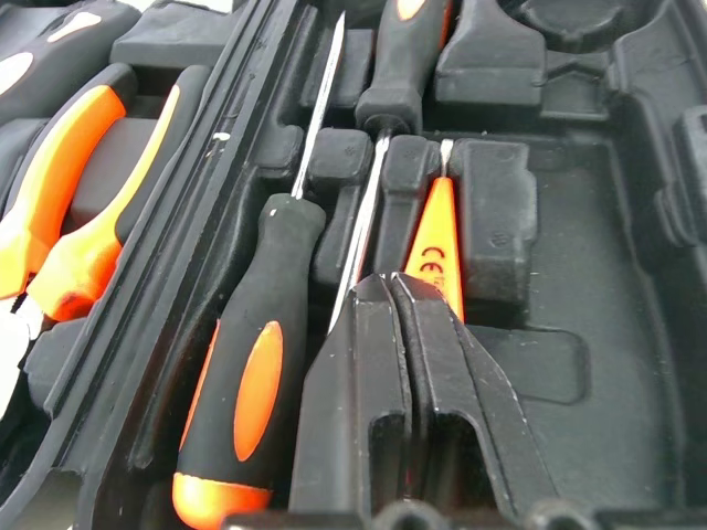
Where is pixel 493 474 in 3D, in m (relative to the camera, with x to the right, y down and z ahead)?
(0.017, 0.025, 0.052)

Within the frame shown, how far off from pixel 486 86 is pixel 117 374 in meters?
0.135

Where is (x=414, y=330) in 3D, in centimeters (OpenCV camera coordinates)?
(1.0, 1.0, 7.0)

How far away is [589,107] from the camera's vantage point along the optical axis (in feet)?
0.451

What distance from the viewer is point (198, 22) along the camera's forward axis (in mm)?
173

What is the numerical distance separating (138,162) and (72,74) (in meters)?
0.067

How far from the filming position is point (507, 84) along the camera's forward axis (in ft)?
0.456

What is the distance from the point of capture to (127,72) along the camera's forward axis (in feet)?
0.547

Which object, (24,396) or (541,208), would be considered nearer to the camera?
(24,396)

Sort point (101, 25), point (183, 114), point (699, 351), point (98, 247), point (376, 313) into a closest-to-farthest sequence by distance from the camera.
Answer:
point (376, 313) → point (699, 351) → point (98, 247) → point (183, 114) → point (101, 25)

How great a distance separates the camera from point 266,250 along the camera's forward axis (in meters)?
0.115

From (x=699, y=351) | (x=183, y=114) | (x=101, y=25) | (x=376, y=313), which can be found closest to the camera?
(x=376, y=313)

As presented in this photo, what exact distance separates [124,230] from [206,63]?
77mm

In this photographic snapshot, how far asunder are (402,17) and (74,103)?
0.394ft

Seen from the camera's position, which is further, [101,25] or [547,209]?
[101,25]

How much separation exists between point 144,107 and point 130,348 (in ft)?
0.348

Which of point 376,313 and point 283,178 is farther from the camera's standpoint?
point 283,178

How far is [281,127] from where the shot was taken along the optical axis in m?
0.139

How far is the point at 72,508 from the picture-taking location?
8.6 centimetres

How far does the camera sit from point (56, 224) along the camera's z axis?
0.436 feet

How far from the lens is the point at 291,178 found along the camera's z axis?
131 mm

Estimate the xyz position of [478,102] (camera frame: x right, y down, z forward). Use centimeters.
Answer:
(4.2, -5.4, 14.2)
